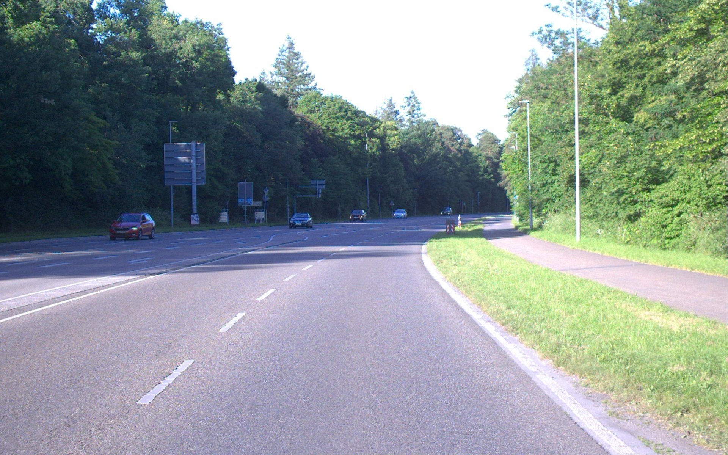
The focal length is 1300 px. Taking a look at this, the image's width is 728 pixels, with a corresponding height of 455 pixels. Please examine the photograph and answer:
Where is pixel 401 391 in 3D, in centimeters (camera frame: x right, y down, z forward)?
(33, 141, 1096)

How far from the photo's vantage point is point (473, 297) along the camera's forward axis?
75.2 ft

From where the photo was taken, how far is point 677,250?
38736 mm

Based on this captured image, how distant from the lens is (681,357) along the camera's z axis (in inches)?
511

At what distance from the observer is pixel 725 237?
108 feet

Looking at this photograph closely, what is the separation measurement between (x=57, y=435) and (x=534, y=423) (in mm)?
3390

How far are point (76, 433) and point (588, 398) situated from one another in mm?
4353

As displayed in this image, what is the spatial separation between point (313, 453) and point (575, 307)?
12.9 meters

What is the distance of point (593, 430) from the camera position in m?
9.25

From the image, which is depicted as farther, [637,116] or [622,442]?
[637,116]

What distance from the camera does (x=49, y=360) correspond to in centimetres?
1307

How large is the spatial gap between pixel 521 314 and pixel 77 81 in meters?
40.7

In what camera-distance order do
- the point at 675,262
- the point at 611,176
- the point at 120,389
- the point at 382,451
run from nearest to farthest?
the point at 382,451, the point at 120,389, the point at 675,262, the point at 611,176

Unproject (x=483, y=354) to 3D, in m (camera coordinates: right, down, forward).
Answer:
(1.30, 1.39, 13.84)

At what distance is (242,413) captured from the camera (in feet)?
32.0

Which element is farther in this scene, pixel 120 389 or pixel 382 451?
pixel 120 389

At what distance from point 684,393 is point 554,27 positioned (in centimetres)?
6009

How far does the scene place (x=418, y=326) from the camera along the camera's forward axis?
56.0 ft

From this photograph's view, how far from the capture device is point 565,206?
7819cm

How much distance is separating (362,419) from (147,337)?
642 cm

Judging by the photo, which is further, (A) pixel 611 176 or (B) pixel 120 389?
(A) pixel 611 176

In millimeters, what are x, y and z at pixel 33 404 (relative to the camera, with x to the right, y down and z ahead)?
(-2542, 1395, 10057)

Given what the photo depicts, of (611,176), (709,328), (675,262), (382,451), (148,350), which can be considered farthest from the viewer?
(611,176)
